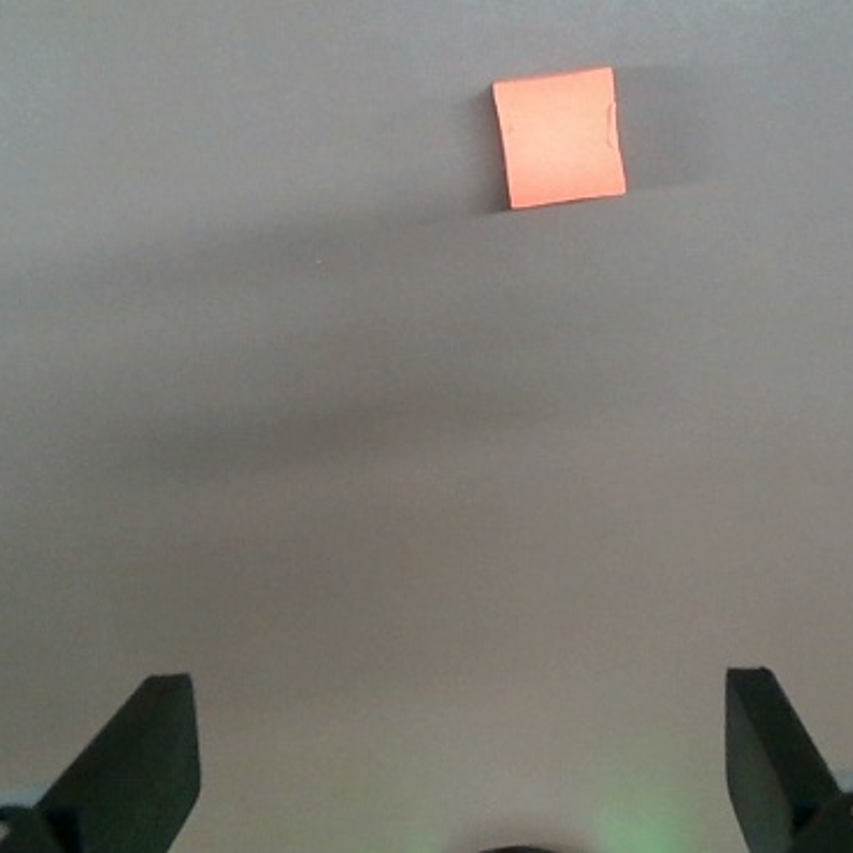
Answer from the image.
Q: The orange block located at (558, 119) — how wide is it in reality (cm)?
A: Width-wise, the orange block located at (558, 119) comes in at 6 cm.
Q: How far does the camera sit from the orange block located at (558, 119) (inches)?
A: The z-distance from the camera to the orange block located at (558, 119) is 18 in.
